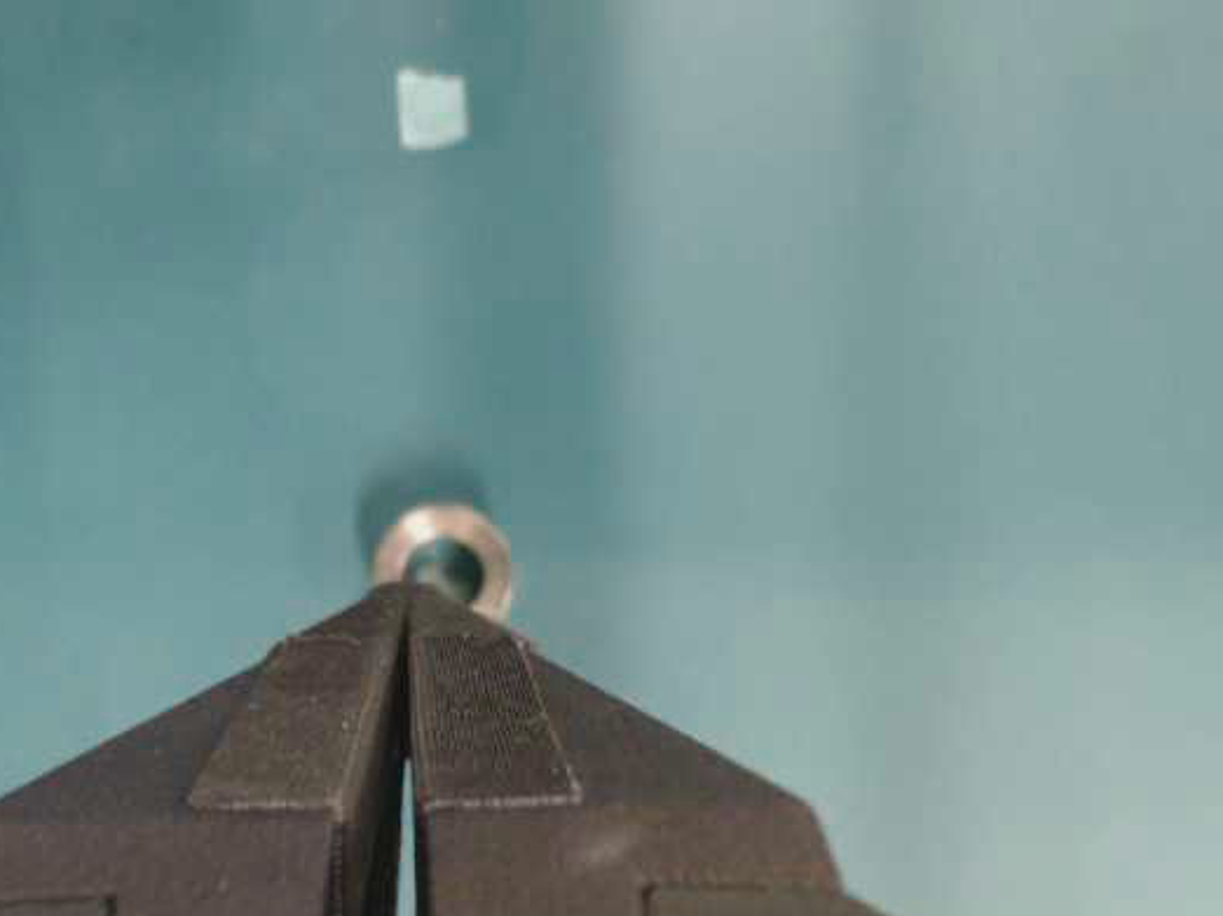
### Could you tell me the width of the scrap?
0.5 inches

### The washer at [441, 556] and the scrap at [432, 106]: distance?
3.1 inches

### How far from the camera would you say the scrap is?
10.2 inches

